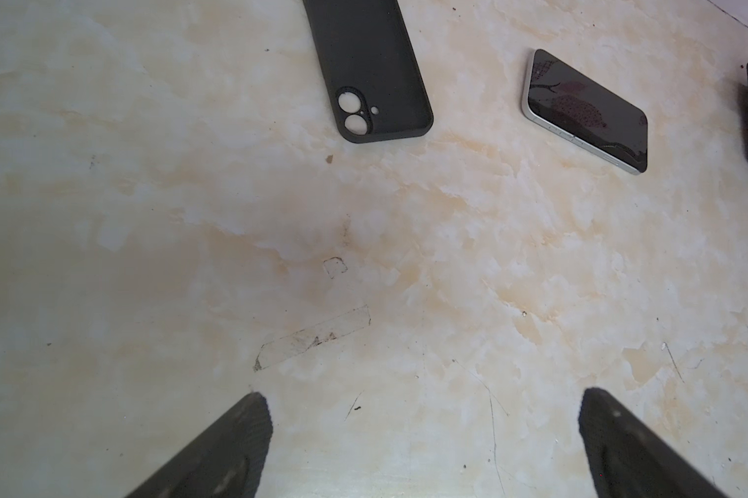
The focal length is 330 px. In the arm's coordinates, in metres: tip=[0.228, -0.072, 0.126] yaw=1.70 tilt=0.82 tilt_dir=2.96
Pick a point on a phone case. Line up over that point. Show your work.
Phone case: at (362, 46)
Spot straight below the gripper: (358, 375)
Offset right in the image ≈ -0.011 m
Offset up in the image ≈ 0.221 m
Image right, in the arm's axes = (cos(yaw), sin(yaw)) = (cos(1.70), sin(1.70)) = (-0.129, 0.992)
Image up, in the arm's axes = (-sin(yaw), cos(yaw)) = (-0.992, -0.129)
Move = offset right × image right + offset up × image up = -0.011 × (-0.129, 0.992) + 0.221 × (-0.992, -0.129) = (-0.218, -0.039) m
New position = tip + move = (0.228, -0.072) + (-0.218, -0.039) = (0.010, -0.111) m
Distance to move = √((-0.218)² + (-0.039)²) = 0.221 m
Already lined up (within 0.02 m)? 0.221 ≥ 0.02, so no
